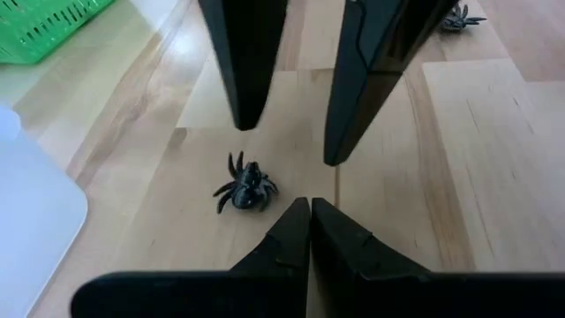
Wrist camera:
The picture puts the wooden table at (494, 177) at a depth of 11 cm.
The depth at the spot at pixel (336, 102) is 9 cm.
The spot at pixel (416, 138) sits 13 cm from the camera.
